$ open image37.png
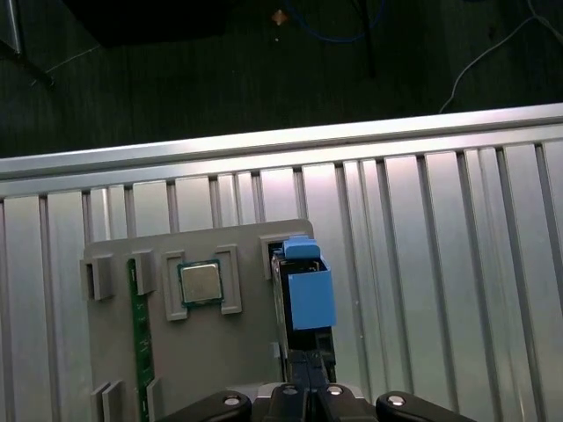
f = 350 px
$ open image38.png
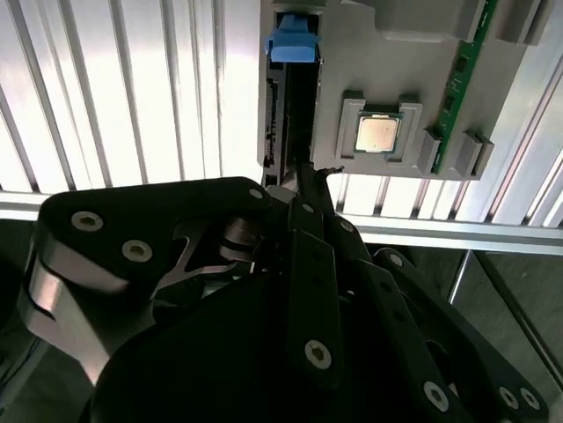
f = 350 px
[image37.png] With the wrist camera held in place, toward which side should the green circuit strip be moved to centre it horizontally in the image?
right
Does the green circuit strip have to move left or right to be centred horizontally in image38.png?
left
